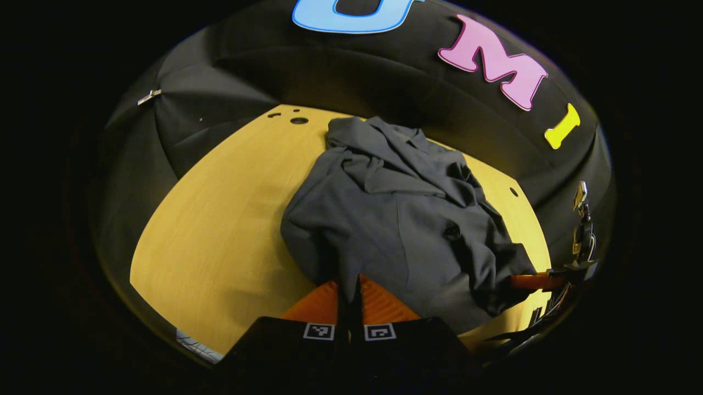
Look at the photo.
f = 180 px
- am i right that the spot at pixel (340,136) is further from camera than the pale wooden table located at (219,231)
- yes
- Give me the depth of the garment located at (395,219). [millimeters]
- About 277mm from the camera.
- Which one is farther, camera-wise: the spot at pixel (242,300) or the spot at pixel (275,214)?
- The spot at pixel (275,214) is the farther one.
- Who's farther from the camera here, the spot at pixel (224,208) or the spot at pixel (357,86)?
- The spot at pixel (357,86).
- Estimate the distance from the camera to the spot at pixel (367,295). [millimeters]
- The camera is 107mm from the spot at pixel (367,295).
